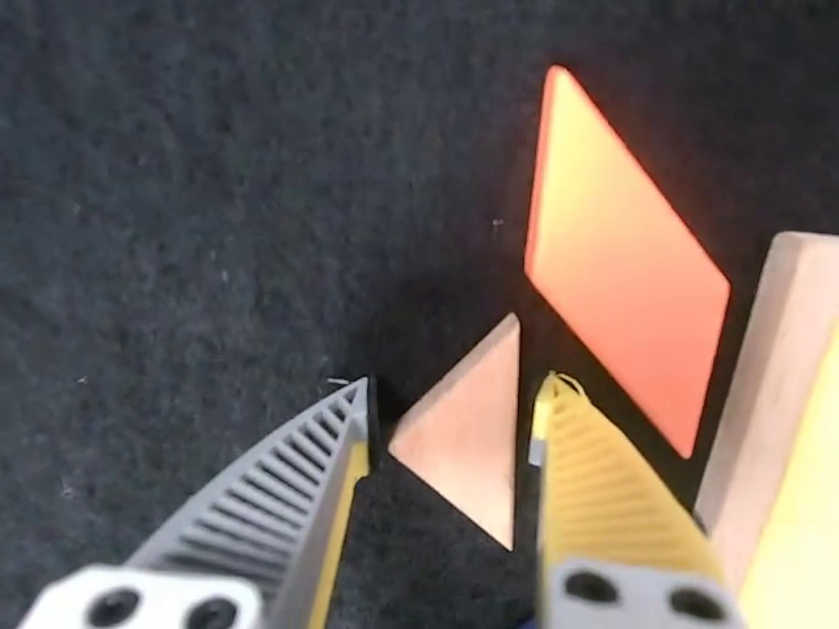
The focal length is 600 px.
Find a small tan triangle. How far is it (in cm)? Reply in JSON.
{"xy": [463, 433], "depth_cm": 11.4}
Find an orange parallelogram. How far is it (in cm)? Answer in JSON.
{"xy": [623, 282], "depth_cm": 10.3}
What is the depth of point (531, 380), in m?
0.12
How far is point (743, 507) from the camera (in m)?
0.12
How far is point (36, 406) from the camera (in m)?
0.12
